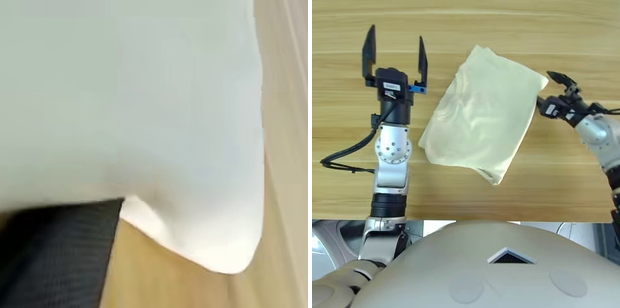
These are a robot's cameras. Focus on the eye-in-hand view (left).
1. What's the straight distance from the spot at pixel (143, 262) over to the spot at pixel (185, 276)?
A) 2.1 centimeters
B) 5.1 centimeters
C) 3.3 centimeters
A)
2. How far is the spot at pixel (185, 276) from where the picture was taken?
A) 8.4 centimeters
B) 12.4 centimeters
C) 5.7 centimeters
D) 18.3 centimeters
B)
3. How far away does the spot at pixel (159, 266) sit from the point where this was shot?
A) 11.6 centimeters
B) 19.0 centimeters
A)
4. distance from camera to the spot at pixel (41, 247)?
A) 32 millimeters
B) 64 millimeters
B)
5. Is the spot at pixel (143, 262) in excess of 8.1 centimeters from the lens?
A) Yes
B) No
A)
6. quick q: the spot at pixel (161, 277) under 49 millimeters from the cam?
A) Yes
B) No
B)
